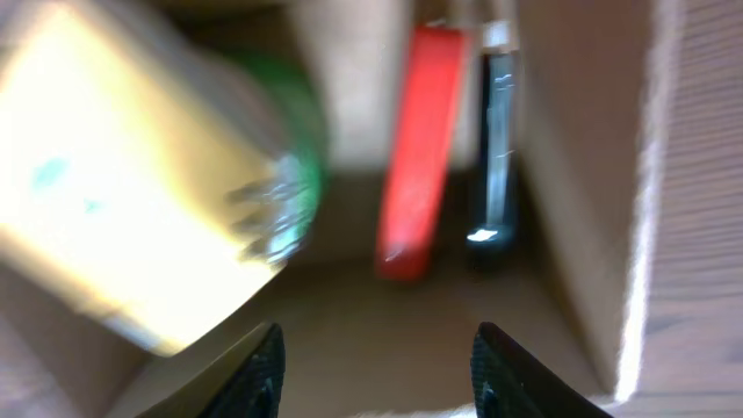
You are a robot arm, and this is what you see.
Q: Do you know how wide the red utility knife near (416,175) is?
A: ~2.1 cm
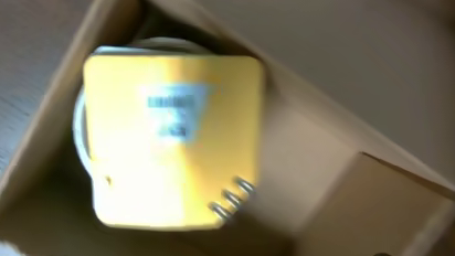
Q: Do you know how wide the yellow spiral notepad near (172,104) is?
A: ~7.8 cm
